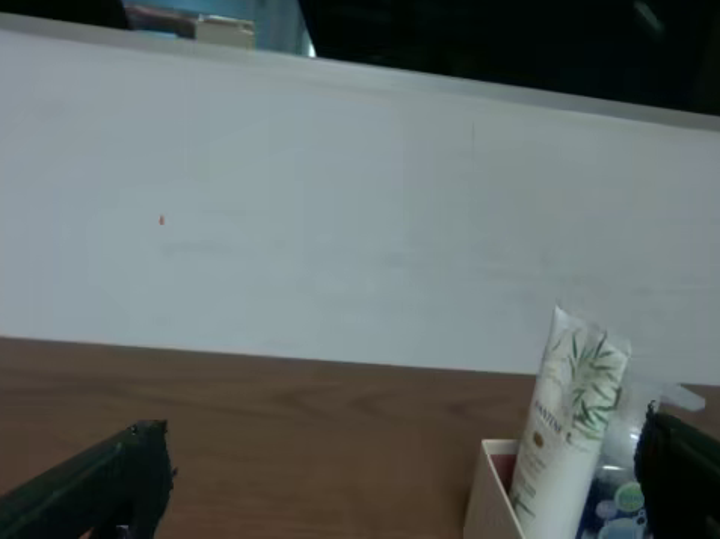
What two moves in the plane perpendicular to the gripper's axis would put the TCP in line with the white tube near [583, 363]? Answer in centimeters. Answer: right: 12 centimetres, down: 11 centimetres
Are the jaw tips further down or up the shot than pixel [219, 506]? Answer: up
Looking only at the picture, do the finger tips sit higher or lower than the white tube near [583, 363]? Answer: lower
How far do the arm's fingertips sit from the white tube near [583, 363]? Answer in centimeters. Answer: 24 centimetres
